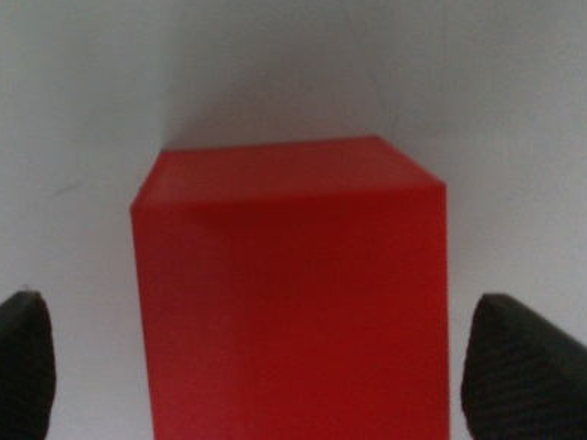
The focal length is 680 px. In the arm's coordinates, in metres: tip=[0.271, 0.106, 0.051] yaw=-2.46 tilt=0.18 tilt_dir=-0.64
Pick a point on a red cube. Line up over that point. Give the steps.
Red cube: at (288, 281)
Where the gripper would land: (258, 349)
Gap right in the picture ≈ 0.005 m
Gap up in the picture ≈ 0.014 m
Picture right, in the arm's axes = (cos(yaw), sin(yaw)) = (cos(-2.46), sin(-2.46)) = (-0.777, -0.630)
Picture up, in the arm's axes = (-sin(yaw), cos(yaw)) = (0.630, -0.777)
Move = gap right × picture right + gap up × picture up = 0.005 × (-0.777, -0.630) + 0.014 × (0.630, -0.777) = (0.005, -0.014) m
Target = tip + move = (0.271, 0.106) + (0.005, -0.014) = (0.276, 0.092) m
Distance to move = √(0.005² + (-0.014)²) = 0.015 m
Lined up before the move (within 0.02 m)? 0.015 < 0.02, so yes
